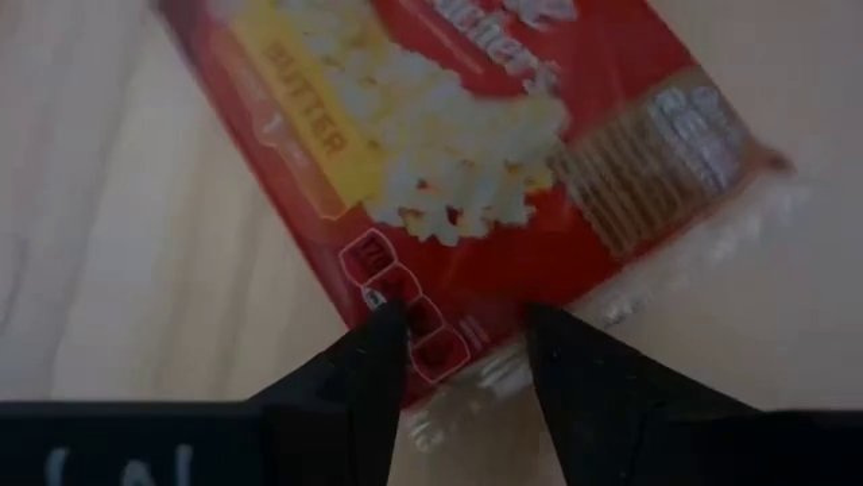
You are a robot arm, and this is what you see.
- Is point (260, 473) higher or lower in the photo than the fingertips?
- lower
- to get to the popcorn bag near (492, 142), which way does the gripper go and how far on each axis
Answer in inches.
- right by 0.1 in, up by 1.7 in, forward by 0.4 in
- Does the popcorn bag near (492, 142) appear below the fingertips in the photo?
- no
